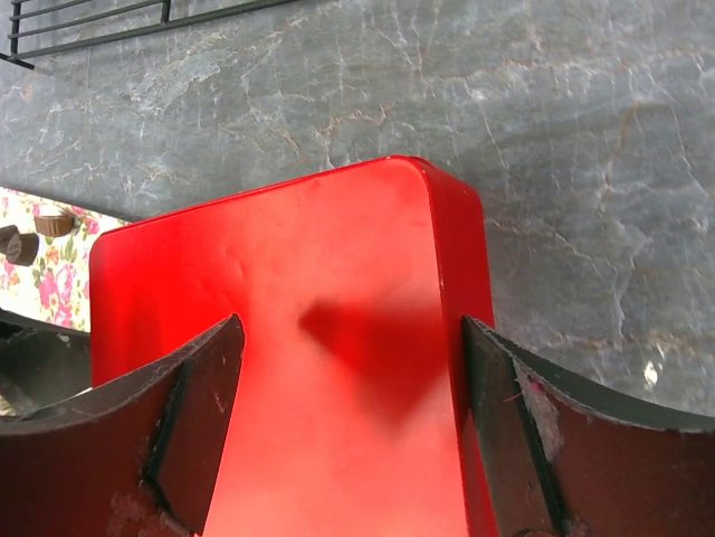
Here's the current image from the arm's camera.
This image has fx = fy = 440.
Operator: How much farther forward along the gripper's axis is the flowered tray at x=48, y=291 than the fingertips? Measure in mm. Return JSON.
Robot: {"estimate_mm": 156}
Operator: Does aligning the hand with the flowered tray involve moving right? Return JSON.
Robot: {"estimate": false}
